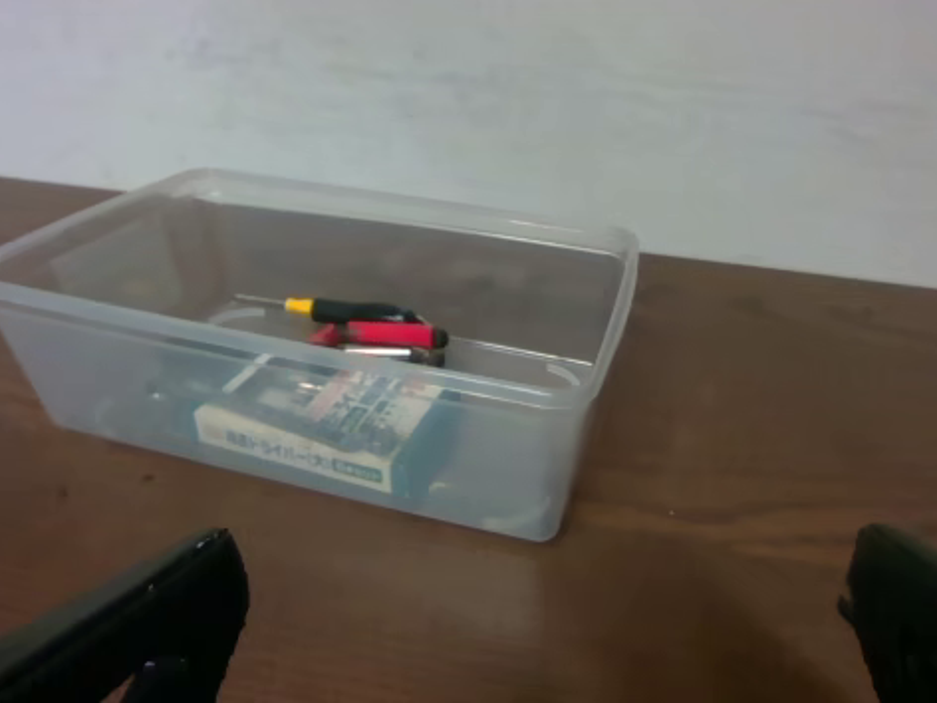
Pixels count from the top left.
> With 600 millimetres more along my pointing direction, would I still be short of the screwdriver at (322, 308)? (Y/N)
N
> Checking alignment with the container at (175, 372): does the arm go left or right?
Left
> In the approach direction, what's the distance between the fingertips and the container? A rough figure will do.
194 millimetres
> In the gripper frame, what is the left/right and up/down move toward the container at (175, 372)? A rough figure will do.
169 millimetres to the left; 66 millimetres down
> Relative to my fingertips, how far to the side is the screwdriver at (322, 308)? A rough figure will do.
149 millimetres to the left
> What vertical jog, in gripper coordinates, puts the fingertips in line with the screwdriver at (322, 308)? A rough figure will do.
93 millimetres down
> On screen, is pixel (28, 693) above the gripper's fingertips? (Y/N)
N
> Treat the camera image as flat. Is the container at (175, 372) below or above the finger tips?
Above
